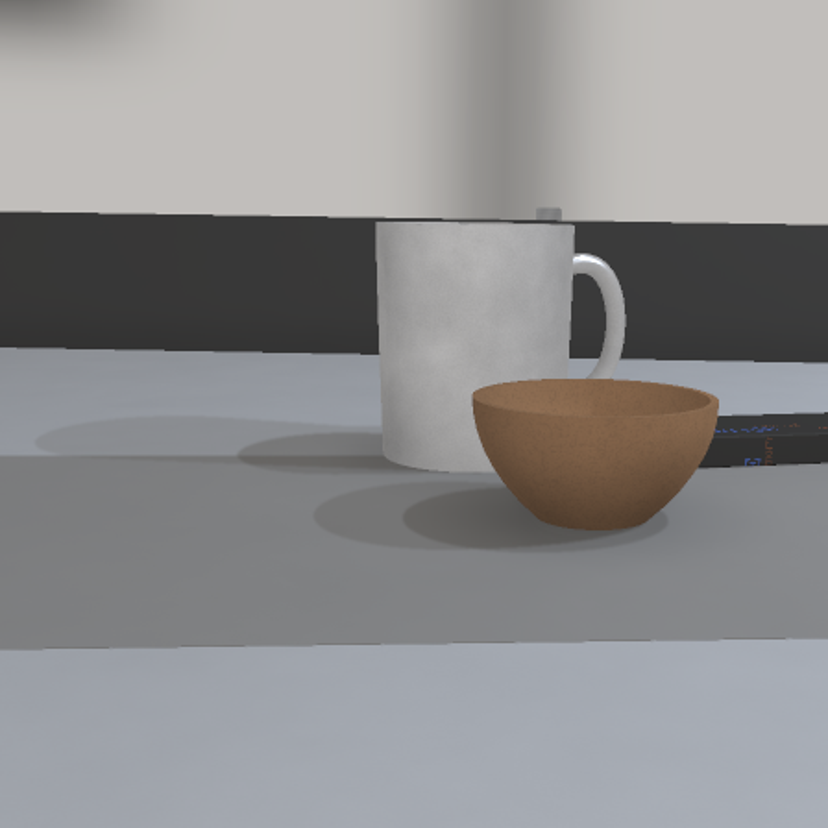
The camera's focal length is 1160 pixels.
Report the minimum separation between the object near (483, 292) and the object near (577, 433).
3.3 cm
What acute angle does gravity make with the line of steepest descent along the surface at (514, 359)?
2 deg
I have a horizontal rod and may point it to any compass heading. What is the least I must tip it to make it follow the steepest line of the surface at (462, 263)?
89 deg
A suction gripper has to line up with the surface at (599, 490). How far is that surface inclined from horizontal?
58 deg
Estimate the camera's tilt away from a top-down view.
80 deg
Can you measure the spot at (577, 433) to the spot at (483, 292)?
12.7 cm
